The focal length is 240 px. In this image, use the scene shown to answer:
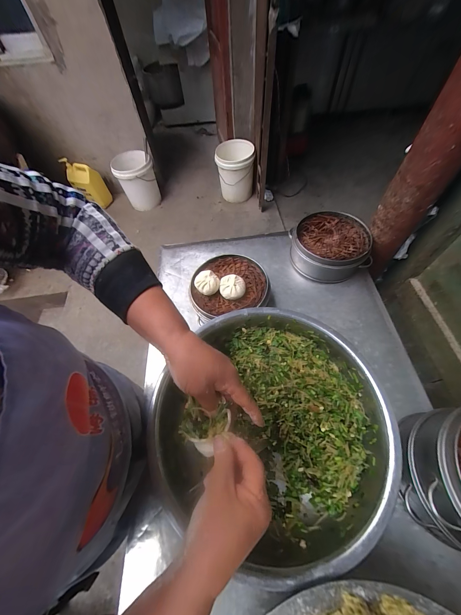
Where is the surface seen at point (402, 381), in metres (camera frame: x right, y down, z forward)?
(0.354, 0.153, 0.484)

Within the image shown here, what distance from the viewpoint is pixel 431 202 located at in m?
0.465

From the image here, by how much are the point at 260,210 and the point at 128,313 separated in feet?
6.106

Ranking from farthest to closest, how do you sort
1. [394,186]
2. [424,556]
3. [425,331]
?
[425,331] > [394,186] > [424,556]

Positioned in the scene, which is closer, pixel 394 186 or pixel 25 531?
pixel 25 531

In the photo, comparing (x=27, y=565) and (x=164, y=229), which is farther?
(x=164, y=229)

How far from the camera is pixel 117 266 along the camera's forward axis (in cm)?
27.3

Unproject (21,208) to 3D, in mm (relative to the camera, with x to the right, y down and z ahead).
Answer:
(-197, -93, 222)

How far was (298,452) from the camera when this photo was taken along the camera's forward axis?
0.426 meters

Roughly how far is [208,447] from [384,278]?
685 millimetres

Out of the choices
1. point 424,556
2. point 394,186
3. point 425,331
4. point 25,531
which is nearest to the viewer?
point 25,531

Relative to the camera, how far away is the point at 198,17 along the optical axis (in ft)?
3.916

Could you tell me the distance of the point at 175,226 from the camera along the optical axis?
1887mm

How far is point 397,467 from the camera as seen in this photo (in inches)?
13.18

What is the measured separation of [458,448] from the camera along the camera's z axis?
31.2 centimetres

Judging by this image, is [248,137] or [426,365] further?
[248,137]

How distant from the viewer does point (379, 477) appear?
0.363m

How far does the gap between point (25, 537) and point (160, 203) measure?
209.2 cm

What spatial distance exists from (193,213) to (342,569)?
199.4 cm

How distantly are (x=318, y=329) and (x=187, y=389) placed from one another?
0.984ft

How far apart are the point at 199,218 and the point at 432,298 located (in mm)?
1664

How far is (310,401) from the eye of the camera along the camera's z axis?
1.362ft

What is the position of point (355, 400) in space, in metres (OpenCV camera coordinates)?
(0.223, 0.167, 0.421)
